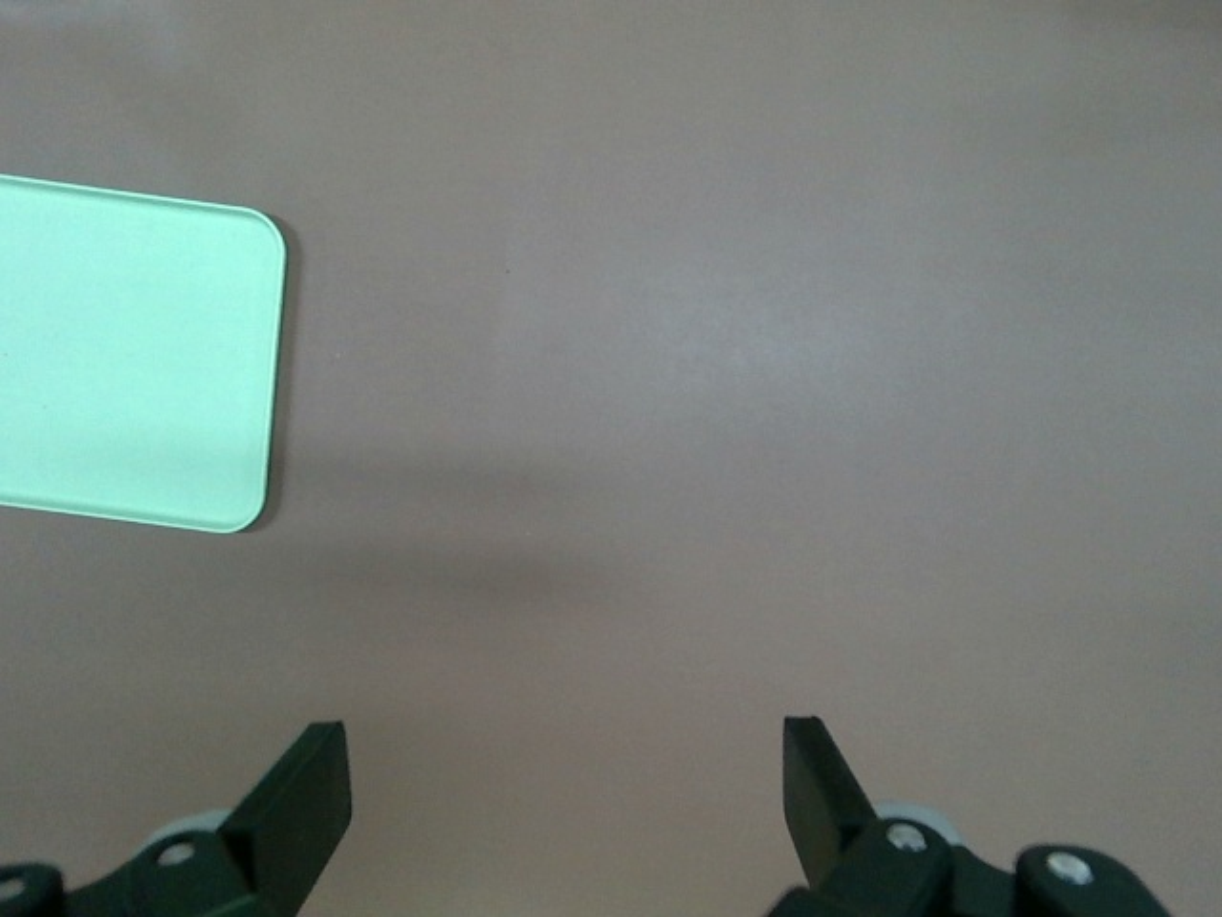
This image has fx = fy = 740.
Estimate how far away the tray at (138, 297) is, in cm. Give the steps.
Actual size ≈ 26.6 cm
Opposite edges: (117, 518), (145, 196)
Size in pixels = sqrt((145 - 117)^2 + (518 - 196)^2) = 323 px
Depth = focal length * actual size / size in pixels = 740 * 26.6 / 323 = 60.9 cm
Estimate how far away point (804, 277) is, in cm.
59.4
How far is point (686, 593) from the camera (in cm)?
62.2
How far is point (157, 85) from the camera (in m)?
0.583
